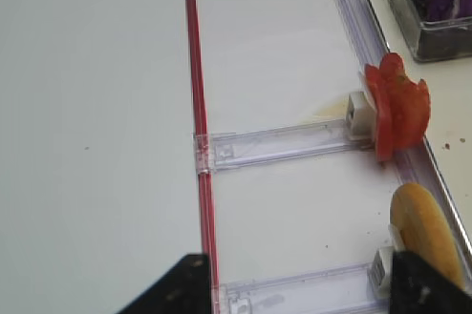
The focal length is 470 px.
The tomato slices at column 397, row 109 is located 0.269m from the end effector's fingertips.
